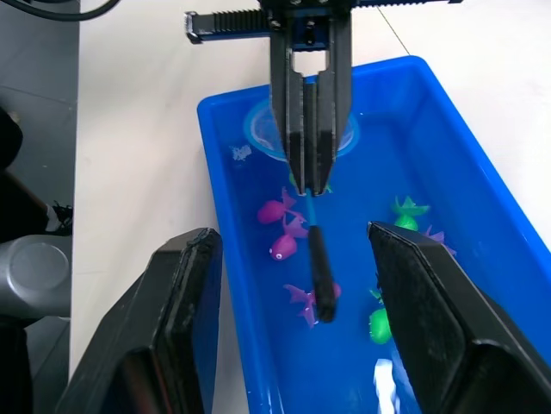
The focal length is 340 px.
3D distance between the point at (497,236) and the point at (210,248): 8.7 in.
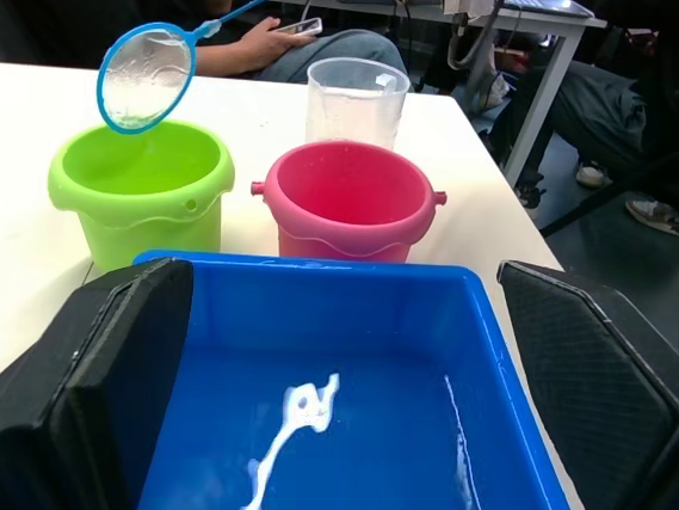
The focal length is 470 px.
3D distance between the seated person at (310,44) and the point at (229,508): 34.5 in.
